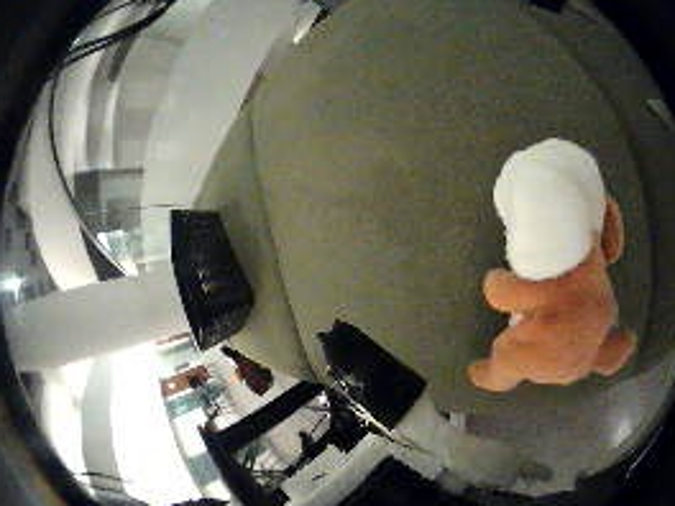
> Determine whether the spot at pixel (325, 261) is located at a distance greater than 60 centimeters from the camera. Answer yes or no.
No.
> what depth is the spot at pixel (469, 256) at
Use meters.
Roughly 0.163 meters.
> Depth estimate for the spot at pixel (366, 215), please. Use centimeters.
Roughly 23.1 centimeters.
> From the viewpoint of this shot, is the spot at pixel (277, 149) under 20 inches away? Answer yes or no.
Yes.
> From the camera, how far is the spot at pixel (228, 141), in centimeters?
Roughly 48.5 centimeters.
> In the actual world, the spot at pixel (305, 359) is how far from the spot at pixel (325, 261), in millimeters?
Roughly 232 millimeters.
